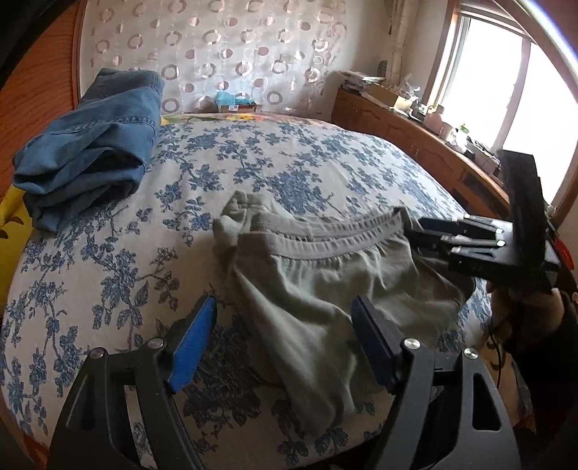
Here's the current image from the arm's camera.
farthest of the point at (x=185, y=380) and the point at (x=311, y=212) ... the point at (x=311, y=212)
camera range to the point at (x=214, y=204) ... 0.207 meters
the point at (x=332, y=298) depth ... 0.133 meters
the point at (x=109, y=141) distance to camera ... 0.138 meters
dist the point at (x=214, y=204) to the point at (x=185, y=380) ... 0.169 meters
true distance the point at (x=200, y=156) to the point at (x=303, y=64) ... 1.979 meters
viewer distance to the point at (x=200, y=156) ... 0.265 meters
